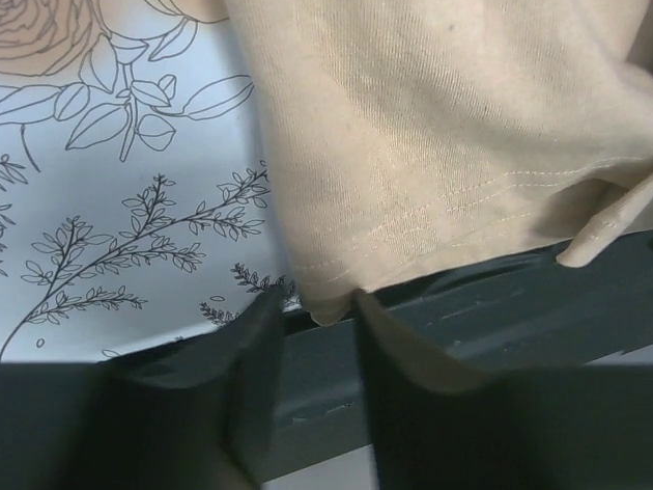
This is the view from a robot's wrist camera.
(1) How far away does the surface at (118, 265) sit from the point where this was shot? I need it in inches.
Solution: 4.8 inches
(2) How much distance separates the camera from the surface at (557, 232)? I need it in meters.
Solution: 0.172 meters
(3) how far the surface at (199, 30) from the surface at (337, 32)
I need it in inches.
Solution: 1.3 inches
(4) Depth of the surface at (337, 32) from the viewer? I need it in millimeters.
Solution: 100 millimeters
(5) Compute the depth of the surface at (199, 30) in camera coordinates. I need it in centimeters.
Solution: 9.4 centimeters
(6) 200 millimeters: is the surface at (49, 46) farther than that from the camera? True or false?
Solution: false
